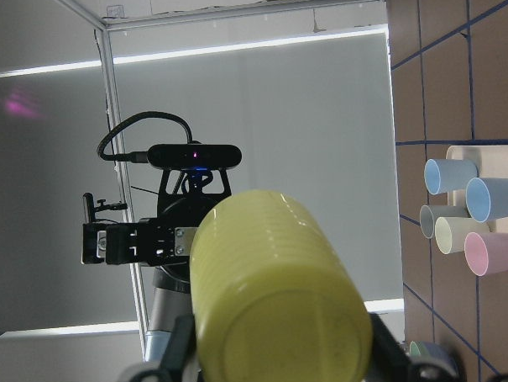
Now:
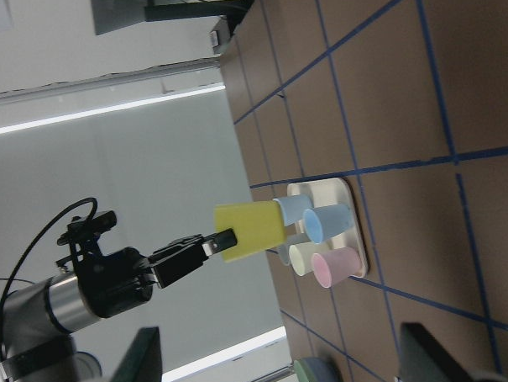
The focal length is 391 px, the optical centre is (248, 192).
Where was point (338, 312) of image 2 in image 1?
[481, 305]
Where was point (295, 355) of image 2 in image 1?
[410, 334]
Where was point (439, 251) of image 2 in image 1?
out of view
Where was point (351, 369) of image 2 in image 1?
[480, 371]
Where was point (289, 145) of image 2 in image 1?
[461, 98]
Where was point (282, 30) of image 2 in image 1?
out of view
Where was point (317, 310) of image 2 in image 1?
[452, 296]
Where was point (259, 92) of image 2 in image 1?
[435, 30]
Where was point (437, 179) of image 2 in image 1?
out of view
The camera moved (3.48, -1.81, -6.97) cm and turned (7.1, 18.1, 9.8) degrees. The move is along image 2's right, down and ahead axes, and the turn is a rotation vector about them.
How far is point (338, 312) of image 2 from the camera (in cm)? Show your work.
Match in image 1: (481, 305)
Lens distortion: small
With the camera's turn undone = (481, 305) rotated by (-7.1, -18.1, -9.8) degrees = (359, 313)
Shift in x = 359 − 338 = 21 px
Pixels from centre = 359 − 248 = 111 px
Depth = (focal length × move right − pixels from centre × move ahead) / shift = (391 × 3.48 − 111 × (-6.97)) / 21 = (1360.68 − (-773.67)) / 21 = 2134.35 / 21 = 101.6 cm
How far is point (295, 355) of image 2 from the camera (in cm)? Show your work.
Match in image 1: (410, 334)
Lens distortion: small
With the camera's turn undone = (410, 334) rotated by (-7.1, -18.1, -9.8) degrees = (307, 358)
Shift in x = 307 − 295 = 12 px
Pixels from centre = 307 − 248 = 59 px
Depth = (focal length × move right − pixels from centre × move ahead) / shift = (391 × 3.48 − 59 × (-6.97)) / 12 = (1360.68 − (-411.23)) / 12 = 1771.91 / 12 = 147.7 cm
